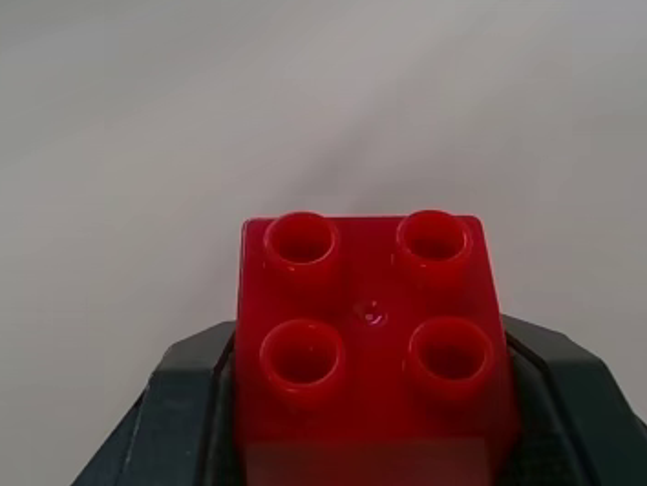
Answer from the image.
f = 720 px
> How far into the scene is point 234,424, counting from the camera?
Roughly 7.5 centimetres
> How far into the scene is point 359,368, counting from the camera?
Roughly 7.8 centimetres
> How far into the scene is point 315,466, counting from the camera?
Roughly 7.8 centimetres
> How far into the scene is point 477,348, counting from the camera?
Roughly 7.7 centimetres
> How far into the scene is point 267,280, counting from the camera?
Roughly 8.5 centimetres
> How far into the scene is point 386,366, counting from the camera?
Roughly 7.8 centimetres
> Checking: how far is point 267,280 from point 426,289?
Roughly 1.9 centimetres
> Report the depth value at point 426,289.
Roughly 8.4 centimetres
